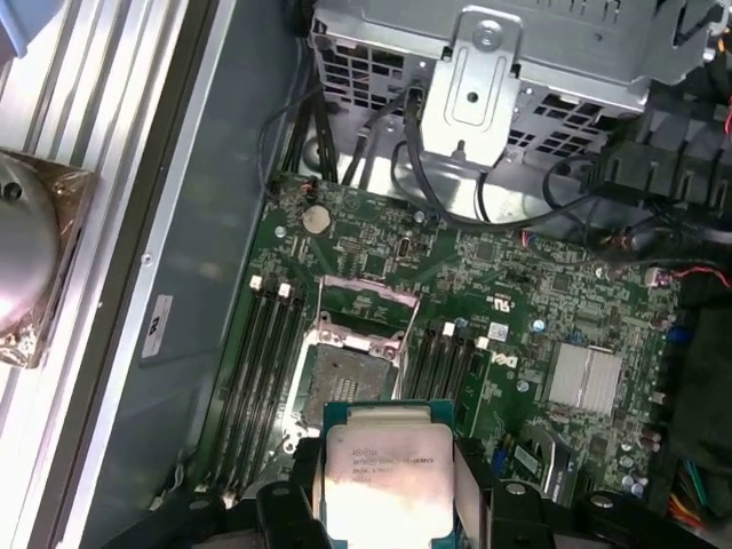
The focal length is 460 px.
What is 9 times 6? 54
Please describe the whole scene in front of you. I'm looking down into an open metal computer case with a green circuit board, memory slots, an open socket and a silver heatsink. Black and coloured cables run along the top and right side, below a metal housing. My gripper is at the bottom edge, and on the left, outside the case, there is a ridged metal surface with a rounded silver object on it.
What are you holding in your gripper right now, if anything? A computer processor (CPU).
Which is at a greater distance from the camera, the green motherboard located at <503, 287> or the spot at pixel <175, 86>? Farther: the green motherboard located at <503, 287>
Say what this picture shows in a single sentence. A gripper holds a processor above the motherboard of an open computer, near its empty socket.
